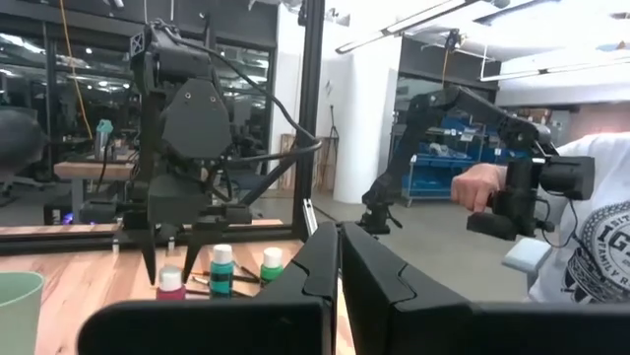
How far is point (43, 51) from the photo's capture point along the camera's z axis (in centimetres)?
330.1

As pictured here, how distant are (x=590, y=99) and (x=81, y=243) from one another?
5670mm

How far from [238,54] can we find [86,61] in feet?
5.84

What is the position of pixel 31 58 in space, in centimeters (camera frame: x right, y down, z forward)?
(-296.8, -126.3, 327.9)

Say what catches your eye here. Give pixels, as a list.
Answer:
- person (600, 237)

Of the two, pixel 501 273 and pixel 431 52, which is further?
pixel 431 52

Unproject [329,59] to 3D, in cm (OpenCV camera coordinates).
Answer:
(16.0, -158.8, 419.1)

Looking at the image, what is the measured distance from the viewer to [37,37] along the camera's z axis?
328.4 cm

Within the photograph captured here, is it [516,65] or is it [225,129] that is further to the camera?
[516,65]

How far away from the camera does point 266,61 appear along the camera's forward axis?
14.721ft

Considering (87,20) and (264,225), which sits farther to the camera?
(87,20)

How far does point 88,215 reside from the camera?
332 millimetres

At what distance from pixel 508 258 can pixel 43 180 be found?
14.245ft

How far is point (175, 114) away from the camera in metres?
0.29

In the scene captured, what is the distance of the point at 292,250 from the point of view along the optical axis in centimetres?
74.3

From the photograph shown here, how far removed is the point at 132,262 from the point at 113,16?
12.893 feet

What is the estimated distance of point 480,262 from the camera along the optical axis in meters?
2.83

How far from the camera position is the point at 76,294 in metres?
0.49
